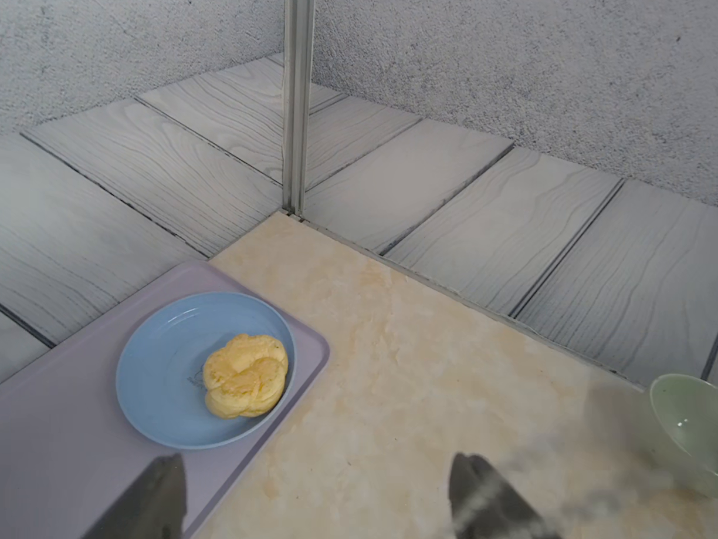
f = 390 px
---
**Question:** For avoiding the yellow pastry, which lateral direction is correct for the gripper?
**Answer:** right

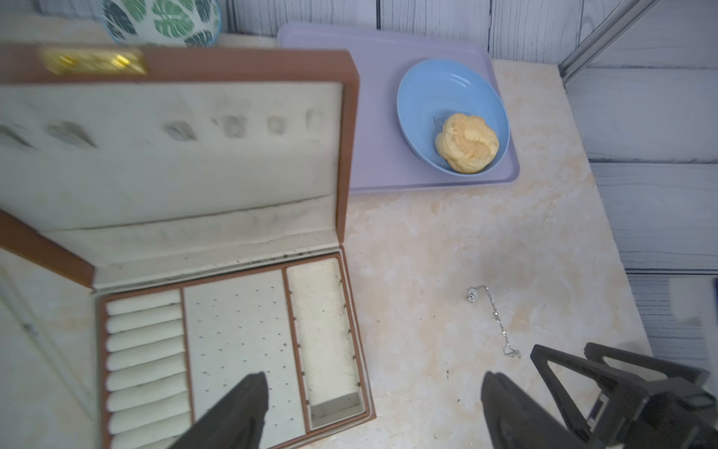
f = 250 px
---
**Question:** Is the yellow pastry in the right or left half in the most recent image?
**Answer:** right

